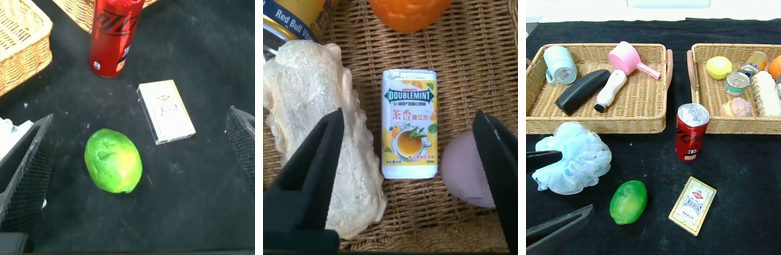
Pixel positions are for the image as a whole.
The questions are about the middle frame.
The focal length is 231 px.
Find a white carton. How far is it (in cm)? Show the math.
Position in the image: (409, 122)
Endpoints: (409, 69), (409, 178)
Apparent size = 178 - 69 = 109 px
True size ~ 7.9 cm
Distance from the camera = focal length * true size / apparent size = 231 * 7.9 / 109 = 16.7 cm
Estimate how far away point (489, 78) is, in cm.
22.4
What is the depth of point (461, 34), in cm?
22.3
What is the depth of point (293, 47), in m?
0.138
